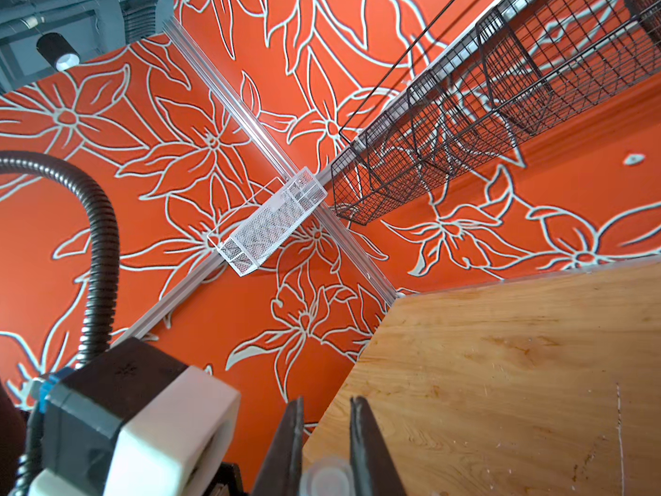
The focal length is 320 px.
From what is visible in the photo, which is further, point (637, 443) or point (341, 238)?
point (341, 238)

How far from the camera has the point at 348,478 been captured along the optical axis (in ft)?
0.216

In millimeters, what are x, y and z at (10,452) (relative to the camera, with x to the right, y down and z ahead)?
(-131, 78, 131)

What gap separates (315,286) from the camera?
872 mm

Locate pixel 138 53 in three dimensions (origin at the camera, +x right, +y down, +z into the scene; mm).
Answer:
(-483, -457, 769)

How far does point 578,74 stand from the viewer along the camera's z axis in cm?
38.4

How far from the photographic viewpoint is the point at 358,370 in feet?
2.576

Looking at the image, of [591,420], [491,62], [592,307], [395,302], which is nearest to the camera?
[591,420]

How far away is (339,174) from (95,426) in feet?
2.313

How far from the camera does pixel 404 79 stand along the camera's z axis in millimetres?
529

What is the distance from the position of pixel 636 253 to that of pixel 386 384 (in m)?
0.473

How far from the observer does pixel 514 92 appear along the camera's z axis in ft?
1.426

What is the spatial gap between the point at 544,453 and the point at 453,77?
480mm

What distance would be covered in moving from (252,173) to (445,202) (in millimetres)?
503

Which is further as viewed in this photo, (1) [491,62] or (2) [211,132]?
(2) [211,132]

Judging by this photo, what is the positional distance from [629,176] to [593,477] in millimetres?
358

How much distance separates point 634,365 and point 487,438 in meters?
0.190

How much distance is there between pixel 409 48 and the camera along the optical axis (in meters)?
0.489

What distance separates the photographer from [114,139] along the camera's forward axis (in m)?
0.705

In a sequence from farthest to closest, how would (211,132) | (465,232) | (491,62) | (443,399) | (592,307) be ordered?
1. (211,132)
2. (465,232)
3. (443,399)
4. (592,307)
5. (491,62)

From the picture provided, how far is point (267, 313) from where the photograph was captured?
792mm

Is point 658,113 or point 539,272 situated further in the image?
point 539,272

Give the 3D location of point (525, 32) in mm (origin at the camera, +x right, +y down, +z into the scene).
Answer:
(247, -255, 391)
